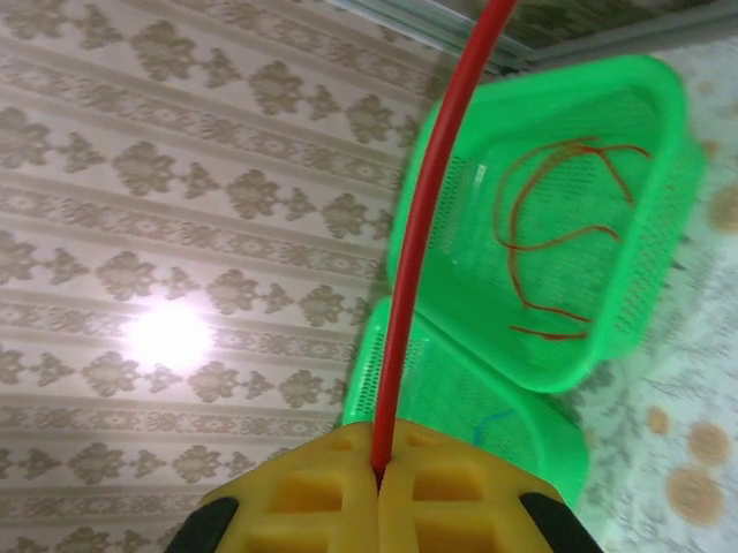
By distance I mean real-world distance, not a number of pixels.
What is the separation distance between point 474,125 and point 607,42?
0.174 metres

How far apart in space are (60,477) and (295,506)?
2.421ft

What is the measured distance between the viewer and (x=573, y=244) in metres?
0.463

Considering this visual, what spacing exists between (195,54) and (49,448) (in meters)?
0.557

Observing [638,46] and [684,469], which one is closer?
[684,469]

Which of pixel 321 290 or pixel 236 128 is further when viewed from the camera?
pixel 321 290

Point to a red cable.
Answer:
[421, 254]

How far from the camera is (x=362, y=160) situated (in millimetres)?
651

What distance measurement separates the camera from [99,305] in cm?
58.2

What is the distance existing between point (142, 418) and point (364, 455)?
0.677 metres

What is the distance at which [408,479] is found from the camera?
0.069 meters

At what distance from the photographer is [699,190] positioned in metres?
0.360

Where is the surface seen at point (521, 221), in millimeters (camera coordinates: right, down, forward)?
(179, -65, 538)

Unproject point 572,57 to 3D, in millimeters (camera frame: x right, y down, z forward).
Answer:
(256, -280, 570)

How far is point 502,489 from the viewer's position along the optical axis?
0.215 ft

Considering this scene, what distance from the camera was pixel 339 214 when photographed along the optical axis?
0.661 metres

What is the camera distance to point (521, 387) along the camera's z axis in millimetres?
382

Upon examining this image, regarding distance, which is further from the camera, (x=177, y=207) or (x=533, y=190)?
(x=177, y=207)
